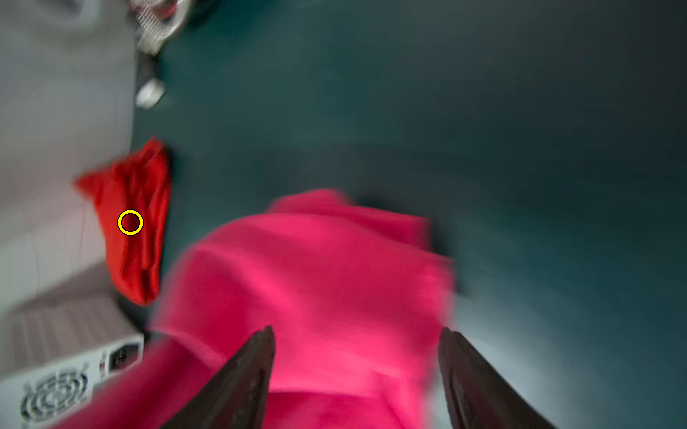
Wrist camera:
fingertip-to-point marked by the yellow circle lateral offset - left 33.7 centimetres
